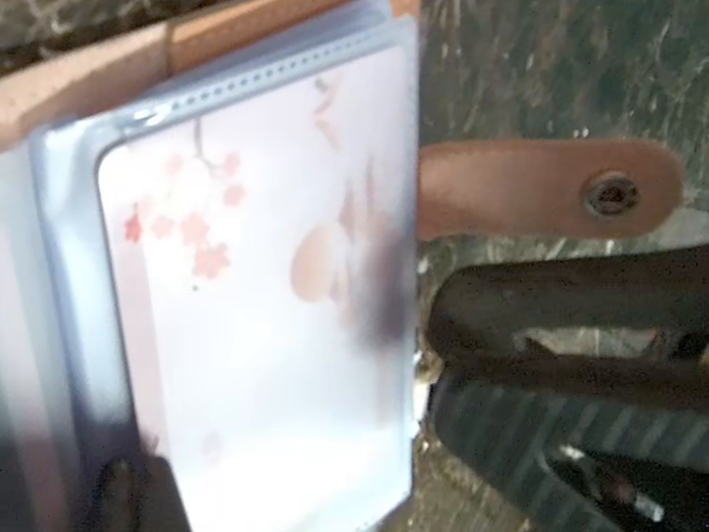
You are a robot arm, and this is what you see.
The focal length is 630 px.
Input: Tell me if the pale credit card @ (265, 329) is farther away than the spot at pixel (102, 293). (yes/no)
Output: Yes
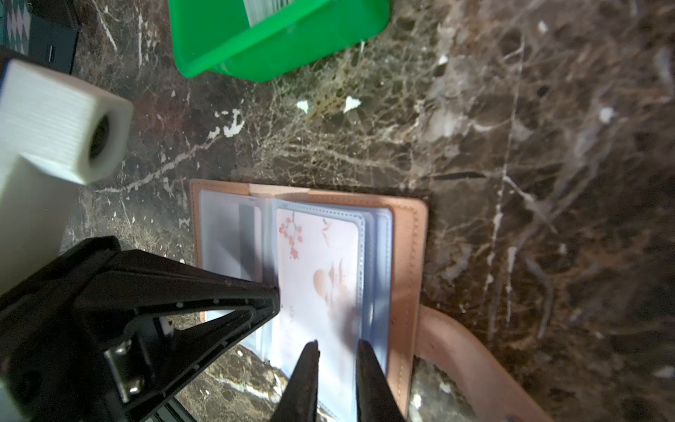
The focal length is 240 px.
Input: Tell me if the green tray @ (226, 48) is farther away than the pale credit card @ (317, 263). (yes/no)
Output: No
